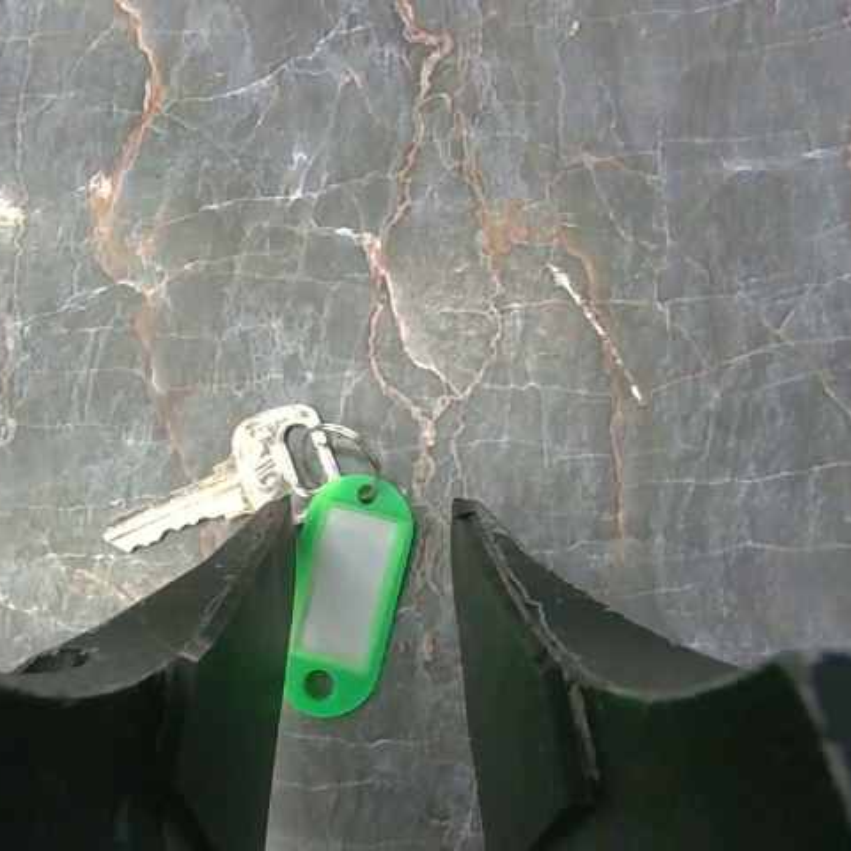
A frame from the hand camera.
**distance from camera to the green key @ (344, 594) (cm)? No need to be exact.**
roughly 15 centimeters

